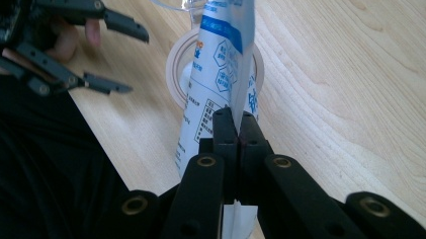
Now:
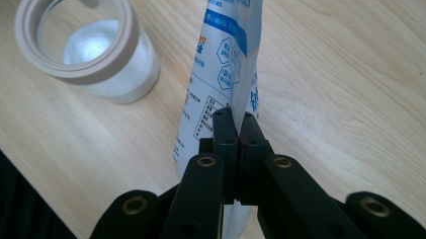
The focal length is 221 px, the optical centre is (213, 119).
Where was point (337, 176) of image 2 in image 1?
hidden
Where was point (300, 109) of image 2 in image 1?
[371, 158]
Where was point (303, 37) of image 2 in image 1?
[385, 90]
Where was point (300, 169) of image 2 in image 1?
on the gripper
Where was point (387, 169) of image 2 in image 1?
out of view
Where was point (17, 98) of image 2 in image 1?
[120, 105]
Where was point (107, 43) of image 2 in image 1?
hidden
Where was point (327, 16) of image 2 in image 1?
[413, 73]
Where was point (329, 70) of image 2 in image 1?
[406, 125]
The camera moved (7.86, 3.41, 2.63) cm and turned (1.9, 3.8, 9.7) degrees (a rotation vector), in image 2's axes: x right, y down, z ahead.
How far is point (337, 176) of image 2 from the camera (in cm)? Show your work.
In image 1: hidden, so can't triangulate
Depth by eye ≈ 23.1 cm
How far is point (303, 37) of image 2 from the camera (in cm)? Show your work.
In image 1: (385, 90)
Lens distortion: small
Without the rotation = (385, 90) rotated by (-1.9, -3.8, -9.7) degrees = (356, 73)
Parallax in x = 356 - 303 = 53 px
Pixels from centre = 356 - 213 = 143 px
Depth = (focal length · move right - pixels from centre · move ahead) / parallax = (221 · 7.86 - 143 · 2.63) / 53 = (1737.06 - 376.09) / 53 = 1360.97 / 53 = 25.7 cm
